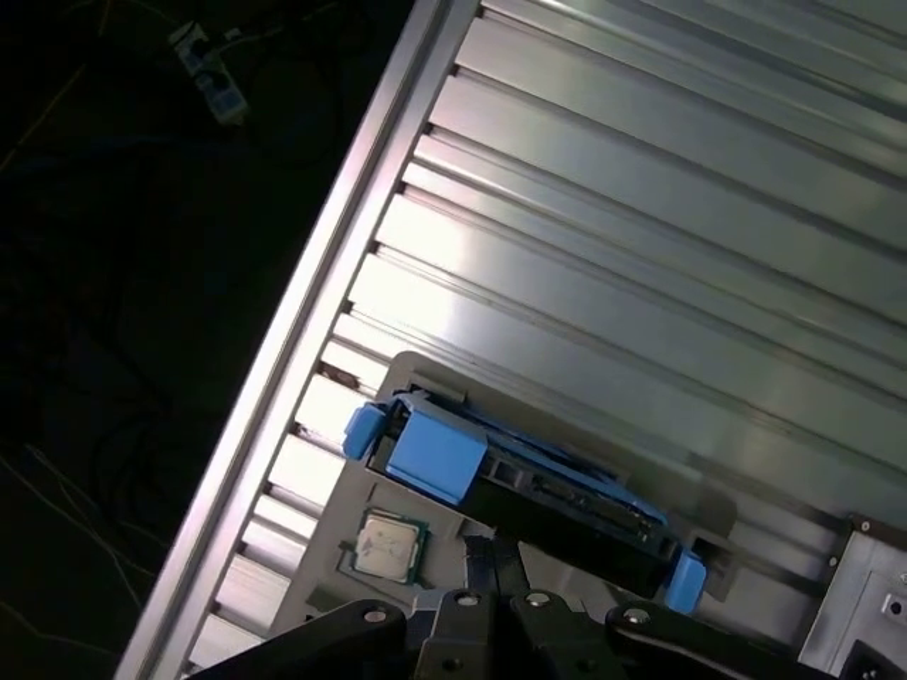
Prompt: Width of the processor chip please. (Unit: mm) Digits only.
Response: 37

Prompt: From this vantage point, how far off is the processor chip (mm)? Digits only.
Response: 311

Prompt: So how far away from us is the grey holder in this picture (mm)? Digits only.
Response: 320

